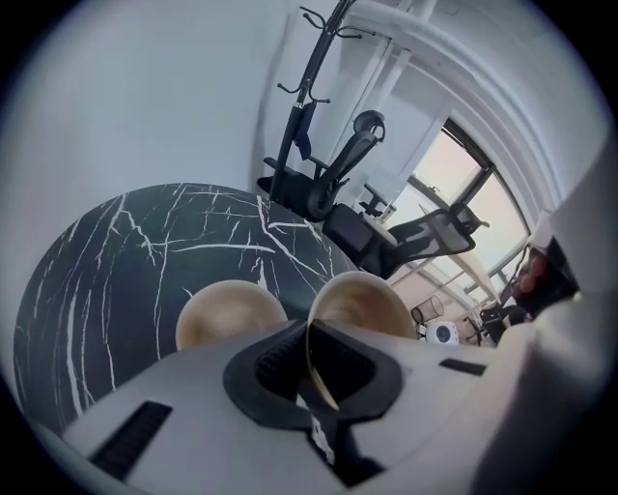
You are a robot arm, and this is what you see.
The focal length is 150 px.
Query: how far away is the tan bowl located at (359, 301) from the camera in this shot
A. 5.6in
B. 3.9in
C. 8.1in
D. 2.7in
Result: A
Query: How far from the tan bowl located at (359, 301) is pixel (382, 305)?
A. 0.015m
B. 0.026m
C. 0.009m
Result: B
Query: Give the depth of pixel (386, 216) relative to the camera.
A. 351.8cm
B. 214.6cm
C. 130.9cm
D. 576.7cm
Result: C
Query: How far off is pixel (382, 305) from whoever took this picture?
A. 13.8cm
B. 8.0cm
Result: A
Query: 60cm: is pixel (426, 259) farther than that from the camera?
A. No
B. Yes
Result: B
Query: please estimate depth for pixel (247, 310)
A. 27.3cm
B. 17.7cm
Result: B
